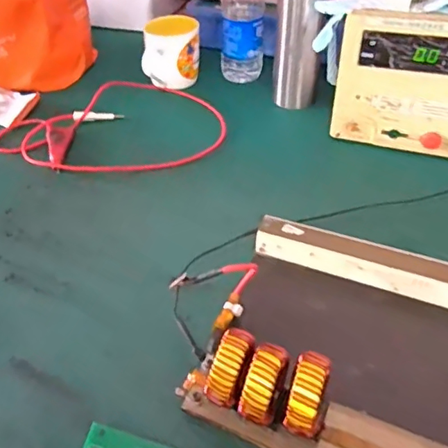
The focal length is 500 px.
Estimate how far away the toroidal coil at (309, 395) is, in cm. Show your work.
Edges: (318, 353), (299, 436)
Physical size: about 5.8 cm
Size in the image = sqrt((318 - 299)^2 + (436 - 353)^2) = 85 px
Depth = focal length * physical size / size in the image = 500 * 5.8 / 85 = 34.1 cm
